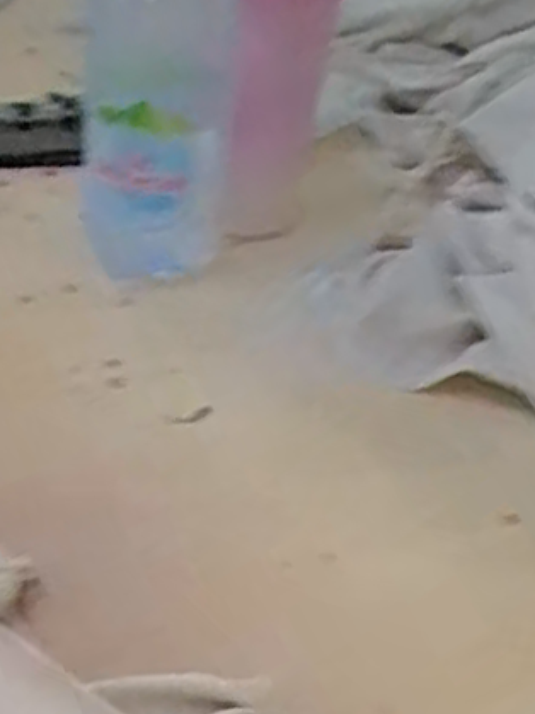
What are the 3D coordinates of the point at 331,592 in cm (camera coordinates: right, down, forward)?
(2.9, 10.8, 50.0)

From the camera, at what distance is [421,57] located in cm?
94.7

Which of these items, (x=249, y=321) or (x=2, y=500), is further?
(x=249, y=321)

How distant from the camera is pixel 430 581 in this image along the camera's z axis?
20.03 inches

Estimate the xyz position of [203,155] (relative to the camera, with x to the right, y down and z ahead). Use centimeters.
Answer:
(-3.6, -11.4, 61.0)

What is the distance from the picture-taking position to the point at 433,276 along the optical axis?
618 millimetres

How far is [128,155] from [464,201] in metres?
0.233

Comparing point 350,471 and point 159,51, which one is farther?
point 159,51

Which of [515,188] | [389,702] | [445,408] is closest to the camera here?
[389,702]

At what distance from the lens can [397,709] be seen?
0.454m

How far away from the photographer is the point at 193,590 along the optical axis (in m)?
0.494

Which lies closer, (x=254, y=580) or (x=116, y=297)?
(x=254, y=580)

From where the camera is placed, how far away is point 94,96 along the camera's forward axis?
2.064ft

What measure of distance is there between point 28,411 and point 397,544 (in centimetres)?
20.2

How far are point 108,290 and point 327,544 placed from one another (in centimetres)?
21.9

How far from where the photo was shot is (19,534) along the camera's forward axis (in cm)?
50.4

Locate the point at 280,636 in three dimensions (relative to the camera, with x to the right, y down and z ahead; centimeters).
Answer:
(0.6, 12.3, 47.7)

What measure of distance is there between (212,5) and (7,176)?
24.0 centimetres

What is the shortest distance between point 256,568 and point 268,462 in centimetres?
6.7

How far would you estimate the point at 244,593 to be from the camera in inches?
19.48

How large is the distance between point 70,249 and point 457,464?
0.271 metres

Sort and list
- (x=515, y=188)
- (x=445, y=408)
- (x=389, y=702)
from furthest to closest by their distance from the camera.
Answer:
(x=515, y=188) → (x=445, y=408) → (x=389, y=702)

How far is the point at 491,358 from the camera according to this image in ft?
1.947
